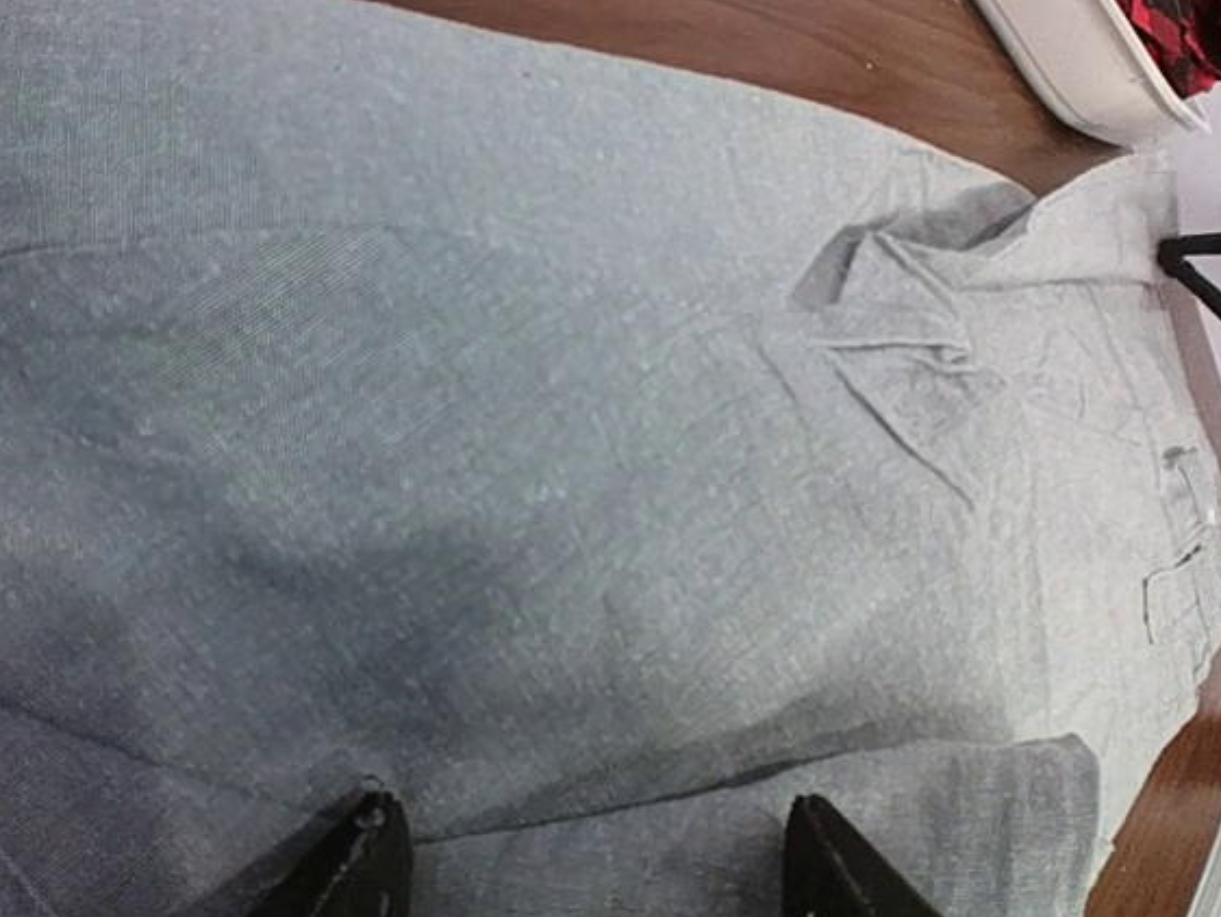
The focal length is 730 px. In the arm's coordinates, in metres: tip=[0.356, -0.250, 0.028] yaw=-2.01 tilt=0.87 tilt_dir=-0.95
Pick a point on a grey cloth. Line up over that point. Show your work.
Grey cloth: at (522, 433)
Where the gripper would land: (572, 826)
Offset right in the image ≈ -0.012 m
Offset up in the image ≈ 0.058 m
Image right, in the arm's axes = (cos(yaw), sin(yaw)) = (cos(-2.01), sin(-2.01)) = (-0.425, -0.905)
Image up, in the arm's axes = (-sin(yaw), cos(yaw)) = (0.905, -0.425)
Move = offset right · image right + offset up · image up = -0.012 · (-0.425, -0.905) + 0.058 · (0.905, -0.425) = (0.058, -0.014) m
Goal = tip + move = (0.356, -0.250) + (0.058, -0.014) = (0.414, -0.264) m
Length of the move = √(0.058² + (-0.014)²) = 0.060 m
Already lined up (within 0.02 m)? 0.060 ≥ 0.02, so no
